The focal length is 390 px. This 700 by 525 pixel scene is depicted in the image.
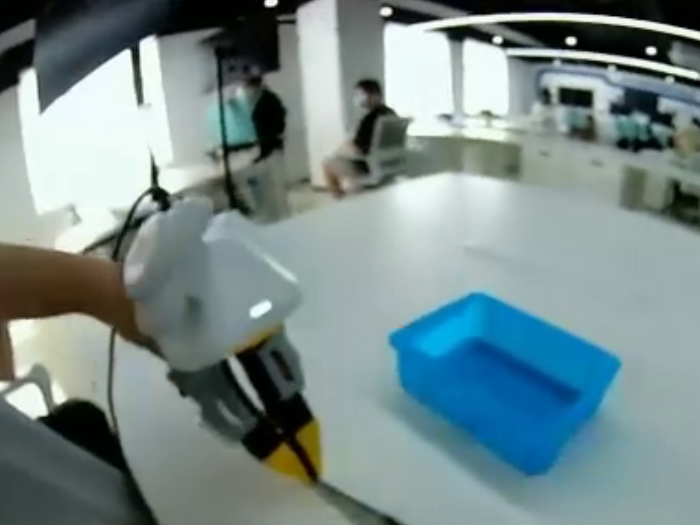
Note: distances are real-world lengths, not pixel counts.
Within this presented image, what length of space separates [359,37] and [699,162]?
143.32 inches

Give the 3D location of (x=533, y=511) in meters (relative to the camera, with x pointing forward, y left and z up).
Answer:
(0.207, -0.126, -0.171)

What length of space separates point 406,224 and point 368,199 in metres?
0.254

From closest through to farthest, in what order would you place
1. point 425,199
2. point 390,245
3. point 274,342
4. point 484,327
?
point 274,342, point 484,327, point 390,245, point 425,199

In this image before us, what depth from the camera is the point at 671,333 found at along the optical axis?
37.1cm

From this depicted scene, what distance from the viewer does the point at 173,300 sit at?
6.59 inches

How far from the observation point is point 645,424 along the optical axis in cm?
25.3

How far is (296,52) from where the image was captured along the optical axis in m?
3.716

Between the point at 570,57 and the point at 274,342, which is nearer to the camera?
the point at 274,342

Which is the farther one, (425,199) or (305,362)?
(425,199)

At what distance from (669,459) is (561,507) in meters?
0.122

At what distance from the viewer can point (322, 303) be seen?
523 mm

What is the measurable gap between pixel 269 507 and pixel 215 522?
0.150 feet

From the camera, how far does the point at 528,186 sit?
1093 mm

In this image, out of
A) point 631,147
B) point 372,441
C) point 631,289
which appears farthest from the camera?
point 631,147

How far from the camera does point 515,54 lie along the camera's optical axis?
4912mm

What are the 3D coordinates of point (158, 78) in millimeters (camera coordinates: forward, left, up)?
(3081, 1839, 1839)

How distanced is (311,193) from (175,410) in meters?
3.522

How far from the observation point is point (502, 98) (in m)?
5.182

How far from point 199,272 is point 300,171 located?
409.6cm

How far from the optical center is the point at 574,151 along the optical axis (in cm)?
222.7

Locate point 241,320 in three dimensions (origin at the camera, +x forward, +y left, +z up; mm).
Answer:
(175, 51, -25)

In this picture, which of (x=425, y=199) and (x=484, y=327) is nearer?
(x=484, y=327)
